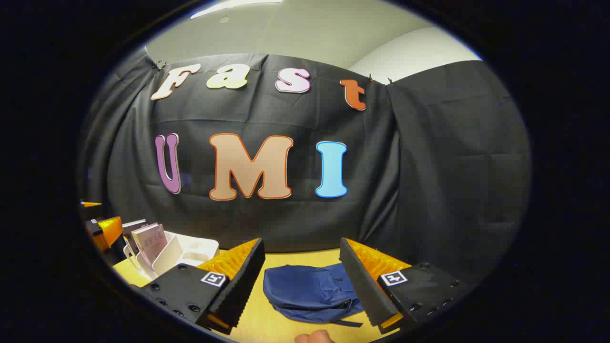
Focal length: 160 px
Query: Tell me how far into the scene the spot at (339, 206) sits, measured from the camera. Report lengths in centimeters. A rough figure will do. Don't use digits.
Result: seventy-six centimetres
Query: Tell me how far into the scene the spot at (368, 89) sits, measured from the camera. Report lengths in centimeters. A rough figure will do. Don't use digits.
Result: eighty-seven centimetres
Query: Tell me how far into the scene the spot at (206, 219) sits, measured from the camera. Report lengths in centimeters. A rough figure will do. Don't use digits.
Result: sixty-one centimetres
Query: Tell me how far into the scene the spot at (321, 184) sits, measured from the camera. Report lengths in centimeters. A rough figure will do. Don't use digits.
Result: seventy-four centimetres
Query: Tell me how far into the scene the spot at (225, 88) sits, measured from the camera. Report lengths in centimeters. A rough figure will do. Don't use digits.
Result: fifty-nine centimetres
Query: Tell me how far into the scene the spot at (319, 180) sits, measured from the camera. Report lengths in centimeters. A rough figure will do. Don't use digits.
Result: seventy-five centimetres
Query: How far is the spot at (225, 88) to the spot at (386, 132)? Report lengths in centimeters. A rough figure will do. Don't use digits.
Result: ninety-eight centimetres
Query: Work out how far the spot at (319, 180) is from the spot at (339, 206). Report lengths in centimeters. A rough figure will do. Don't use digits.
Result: nineteen centimetres
